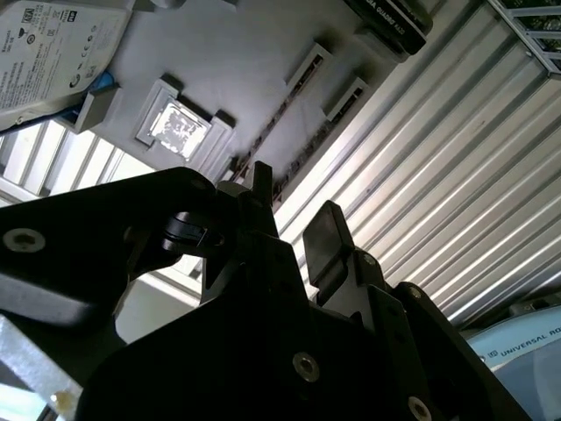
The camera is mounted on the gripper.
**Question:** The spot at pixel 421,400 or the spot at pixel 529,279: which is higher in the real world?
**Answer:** the spot at pixel 421,400

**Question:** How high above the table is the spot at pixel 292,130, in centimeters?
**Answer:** 0.0 centimeters

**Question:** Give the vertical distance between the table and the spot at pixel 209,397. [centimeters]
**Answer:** 23.8 centimeters

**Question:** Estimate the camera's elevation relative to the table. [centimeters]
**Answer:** 27.4 centimeters

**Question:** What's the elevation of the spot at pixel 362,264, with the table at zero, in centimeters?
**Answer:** 18.2 centimeters

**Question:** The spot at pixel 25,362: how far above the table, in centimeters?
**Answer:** 23.3 centimeters

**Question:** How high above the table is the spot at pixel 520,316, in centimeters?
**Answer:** 3.5 centimeters

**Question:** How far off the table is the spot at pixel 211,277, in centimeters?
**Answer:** 19.2 centimeters

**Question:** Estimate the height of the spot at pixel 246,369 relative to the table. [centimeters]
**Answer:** 23.1 centimeters

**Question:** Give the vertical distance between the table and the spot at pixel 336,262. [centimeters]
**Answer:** 17.3 centimeters

